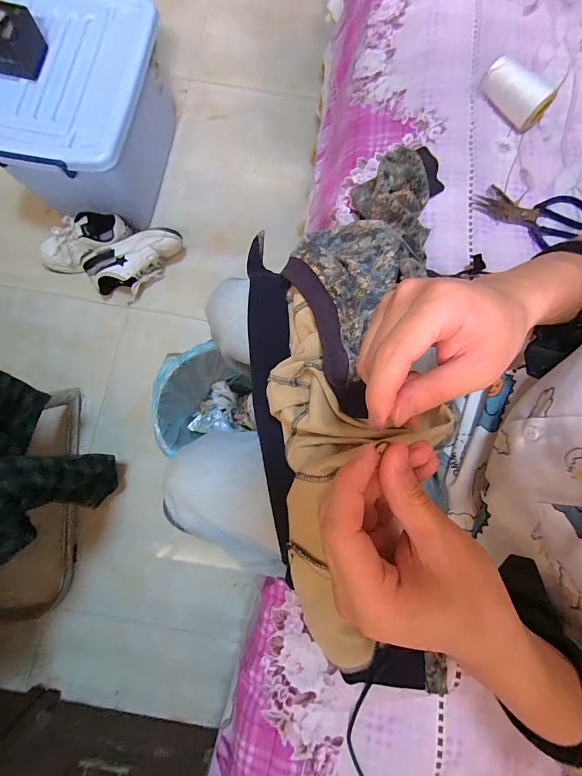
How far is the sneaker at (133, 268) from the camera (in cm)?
95.5
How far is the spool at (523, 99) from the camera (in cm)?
57.5
